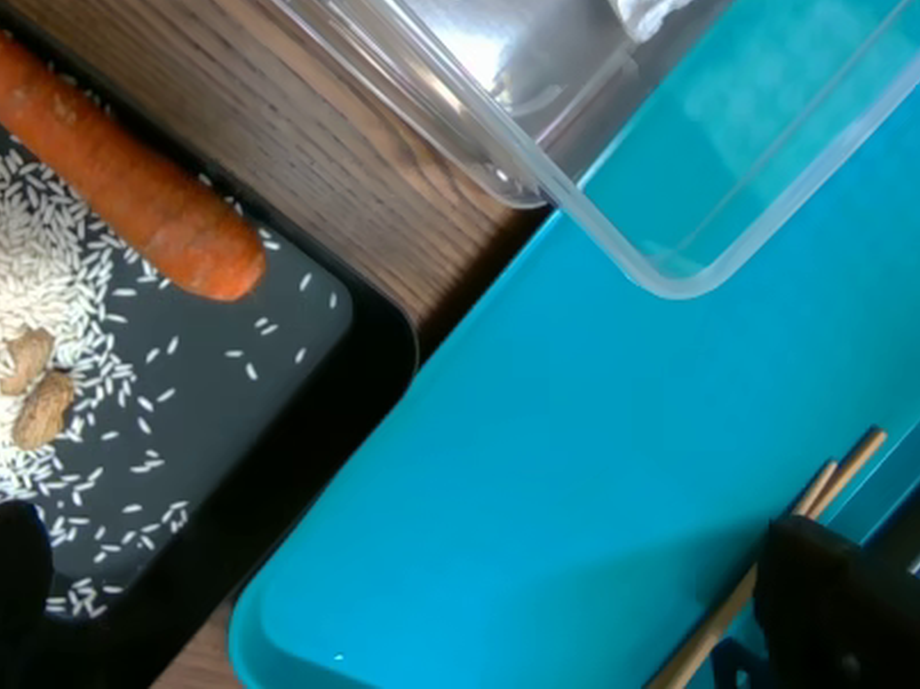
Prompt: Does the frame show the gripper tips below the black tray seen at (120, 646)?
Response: No.

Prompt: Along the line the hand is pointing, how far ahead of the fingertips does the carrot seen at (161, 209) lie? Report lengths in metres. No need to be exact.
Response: ~0.13m.

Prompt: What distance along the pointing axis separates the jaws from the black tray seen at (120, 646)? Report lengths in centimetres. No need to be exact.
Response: ~11cm.

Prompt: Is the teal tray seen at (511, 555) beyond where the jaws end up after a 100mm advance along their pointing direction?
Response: Yes.

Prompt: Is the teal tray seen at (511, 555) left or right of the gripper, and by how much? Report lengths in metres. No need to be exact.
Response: 0.05m right.

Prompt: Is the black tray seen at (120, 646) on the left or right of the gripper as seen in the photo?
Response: Left.

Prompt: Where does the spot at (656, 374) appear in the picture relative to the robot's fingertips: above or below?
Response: Above.

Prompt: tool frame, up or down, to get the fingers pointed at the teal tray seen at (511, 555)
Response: Down.

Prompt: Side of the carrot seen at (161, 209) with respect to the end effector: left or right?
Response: Left.

